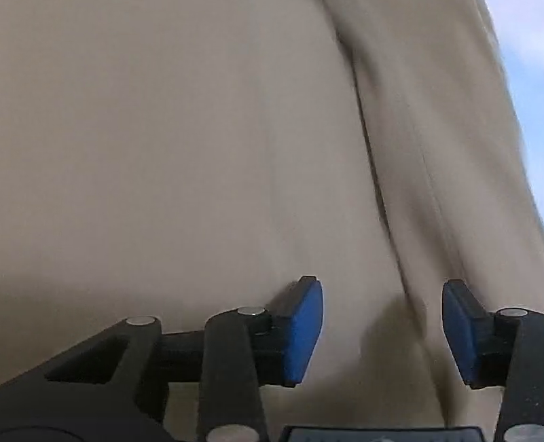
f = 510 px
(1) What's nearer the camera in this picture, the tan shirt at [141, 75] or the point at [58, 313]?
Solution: the point at [58, 313]
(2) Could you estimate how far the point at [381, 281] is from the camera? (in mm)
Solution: around 182 mm
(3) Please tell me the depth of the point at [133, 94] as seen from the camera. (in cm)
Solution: around 19.0 cm
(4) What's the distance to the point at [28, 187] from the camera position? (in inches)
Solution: around 6.3 in
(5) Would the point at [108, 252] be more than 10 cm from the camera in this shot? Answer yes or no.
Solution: yes
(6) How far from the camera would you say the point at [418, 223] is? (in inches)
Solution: around 7.9 in
